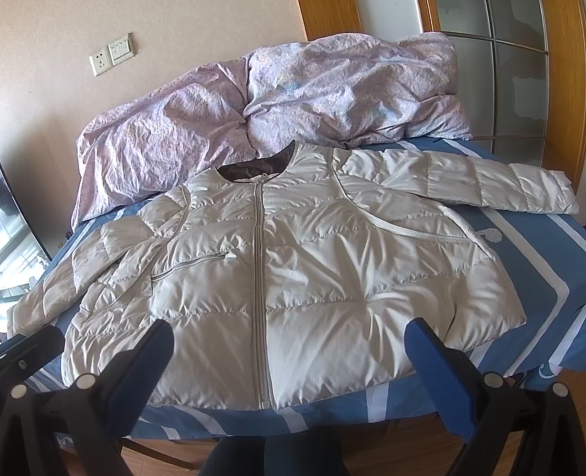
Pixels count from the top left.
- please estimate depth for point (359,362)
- Around 207 mm
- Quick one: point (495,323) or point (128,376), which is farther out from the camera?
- Point (495,323)
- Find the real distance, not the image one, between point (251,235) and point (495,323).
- Around 305 mm
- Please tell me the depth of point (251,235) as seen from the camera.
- Around 368 mm
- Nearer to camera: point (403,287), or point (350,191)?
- Point (403,287)
